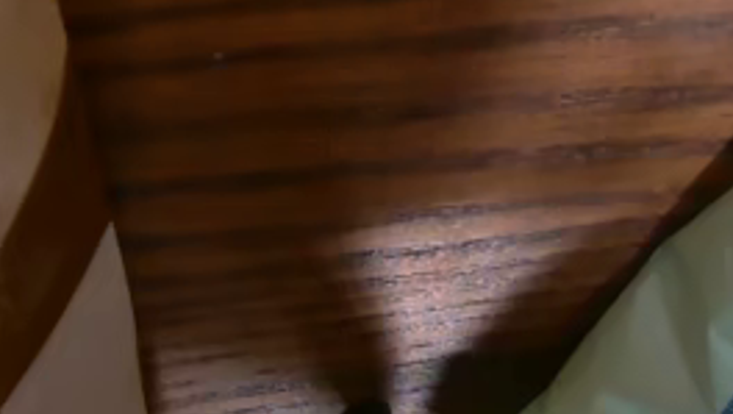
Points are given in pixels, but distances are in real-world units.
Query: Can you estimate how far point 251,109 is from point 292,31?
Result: ~0.9 centimetres
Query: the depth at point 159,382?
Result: Looks like 10.3 centimetres.
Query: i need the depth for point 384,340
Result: Around 10.0 centimetres.
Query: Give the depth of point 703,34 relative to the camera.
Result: The camera is 8.1 centimetres from point 703,34.
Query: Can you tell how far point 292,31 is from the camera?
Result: Close to 8.3 centimetres.
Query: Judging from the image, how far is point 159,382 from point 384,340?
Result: My estimate is 2.4 centimetres.
